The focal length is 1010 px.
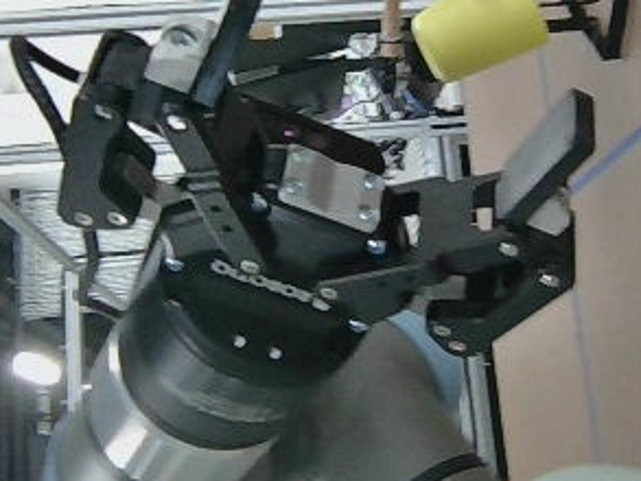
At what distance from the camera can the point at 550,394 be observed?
1.099 metres

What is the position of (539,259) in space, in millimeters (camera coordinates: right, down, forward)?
(77, 7, 352)

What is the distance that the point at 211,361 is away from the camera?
37.0 cm

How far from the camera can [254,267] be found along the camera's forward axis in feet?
1.171

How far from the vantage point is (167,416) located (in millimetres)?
395

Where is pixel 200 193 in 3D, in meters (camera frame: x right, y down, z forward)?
(-0.039, -0.015, 0.331)

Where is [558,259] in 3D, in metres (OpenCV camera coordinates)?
(0.085, 0.007, 0.355)

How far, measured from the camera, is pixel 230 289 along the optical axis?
365mm

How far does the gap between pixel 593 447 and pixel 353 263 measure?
0.670m

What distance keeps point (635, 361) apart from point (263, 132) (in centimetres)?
56.3

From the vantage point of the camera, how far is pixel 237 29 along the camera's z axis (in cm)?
31.2

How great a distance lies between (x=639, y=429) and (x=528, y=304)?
1.684 ft

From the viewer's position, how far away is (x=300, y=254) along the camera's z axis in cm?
35.8

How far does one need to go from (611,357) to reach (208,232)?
608 mm

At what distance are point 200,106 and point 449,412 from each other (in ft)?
1.024

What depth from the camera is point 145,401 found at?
396mm

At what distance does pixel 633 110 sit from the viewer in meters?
0.764
